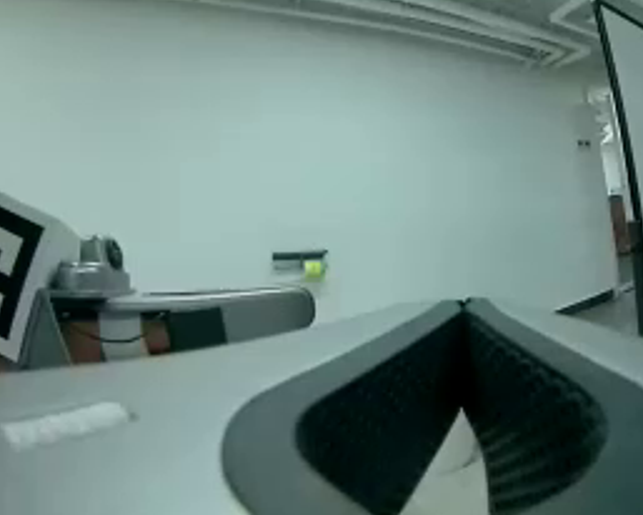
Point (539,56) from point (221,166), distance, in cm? 254.1 centimetres.
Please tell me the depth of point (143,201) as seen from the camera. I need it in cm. 201.5 centimetres.
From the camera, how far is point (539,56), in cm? 239.9 centimetres.
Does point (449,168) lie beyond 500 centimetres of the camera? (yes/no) No.
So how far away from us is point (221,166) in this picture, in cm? 208.3 centimetres.
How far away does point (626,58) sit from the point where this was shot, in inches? 23.9 inches.
